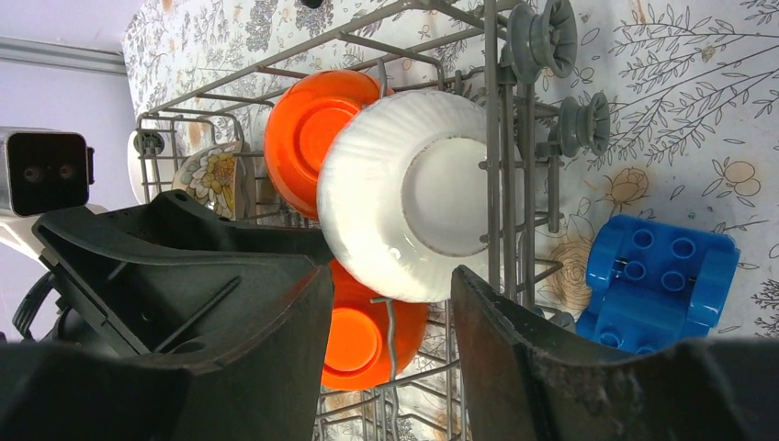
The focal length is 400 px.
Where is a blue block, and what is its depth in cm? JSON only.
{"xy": [660, 266], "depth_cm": 18.5}
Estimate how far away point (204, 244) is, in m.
0.233
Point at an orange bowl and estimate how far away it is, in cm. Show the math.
Pixel: (325, 98)
Edges: (279, 194), (343, 70)
Apparent span = sqrt((343 - 279)**2 + (194 - 70)**2) = 140 px
Actual span ~ 9.0 cm
Distance from the camera = focal length * actual span / apparent span = 400 * 9.0 / 140 = 25.7 cm
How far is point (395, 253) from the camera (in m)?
0.185
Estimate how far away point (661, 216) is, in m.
0.199
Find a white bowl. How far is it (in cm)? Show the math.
Pixel: (401, 190)
Edges: (402, 93), (402, 299)
Apparent span = 299 - 93 = 206 px
Actual span ~ 10.1 cm
Distance from the camera = focal length * actual span / apparent span = 400 * 10.1 / 206 = 19.6 cm
